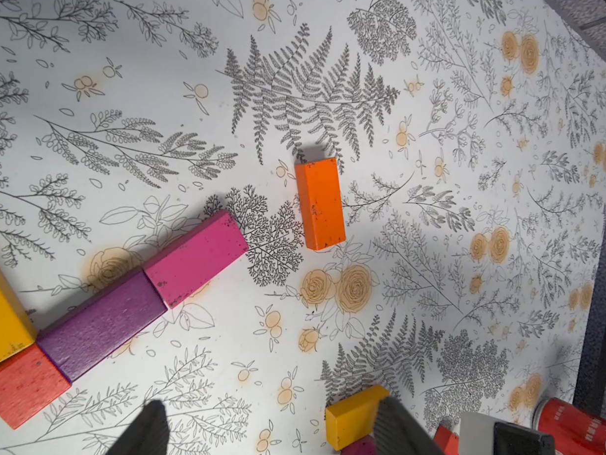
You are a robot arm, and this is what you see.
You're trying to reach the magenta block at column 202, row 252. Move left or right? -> The magenta block at column 202, row 252? left.
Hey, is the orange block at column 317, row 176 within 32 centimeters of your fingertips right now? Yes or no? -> yes
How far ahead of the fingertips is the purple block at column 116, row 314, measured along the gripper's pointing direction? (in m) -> Still 0.082 meters.
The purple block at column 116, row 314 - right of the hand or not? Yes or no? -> no
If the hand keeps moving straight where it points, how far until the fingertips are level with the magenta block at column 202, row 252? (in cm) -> 11.2 centimeters forward.
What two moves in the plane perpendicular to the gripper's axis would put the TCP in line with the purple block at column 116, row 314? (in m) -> Move 0.084 meters left and 0.037 meters down.
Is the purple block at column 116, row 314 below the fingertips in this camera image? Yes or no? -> No.
